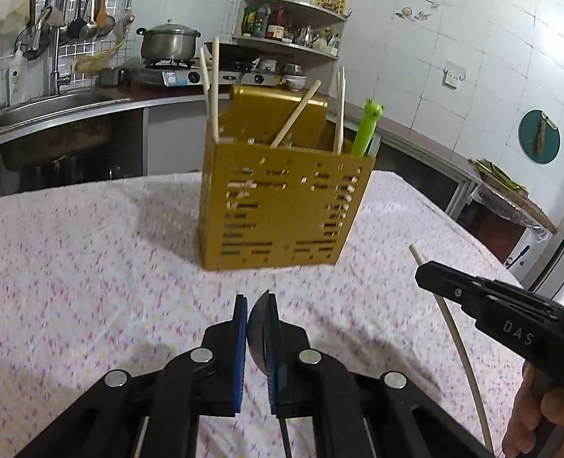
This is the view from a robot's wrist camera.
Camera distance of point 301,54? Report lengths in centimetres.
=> Roughly 180.3 cm from the viewpoint.
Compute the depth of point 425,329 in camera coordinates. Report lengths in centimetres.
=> About 25.7 cm from the camera.
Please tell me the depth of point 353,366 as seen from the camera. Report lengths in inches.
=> 8.2 in from the camera.
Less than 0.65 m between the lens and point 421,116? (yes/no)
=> no
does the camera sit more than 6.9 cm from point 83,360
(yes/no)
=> yes
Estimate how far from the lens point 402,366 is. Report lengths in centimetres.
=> Somewhere near 21.5 cm.
